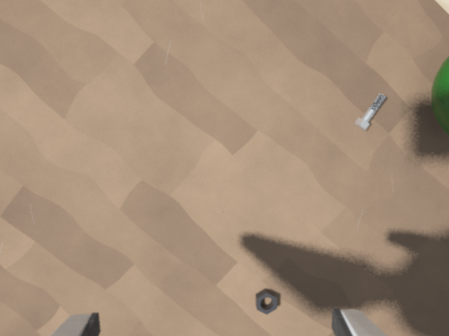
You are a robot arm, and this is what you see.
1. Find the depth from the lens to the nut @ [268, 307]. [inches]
10.1 inches
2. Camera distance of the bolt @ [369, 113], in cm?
24.0 centimetres
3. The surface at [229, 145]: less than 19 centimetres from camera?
Nope
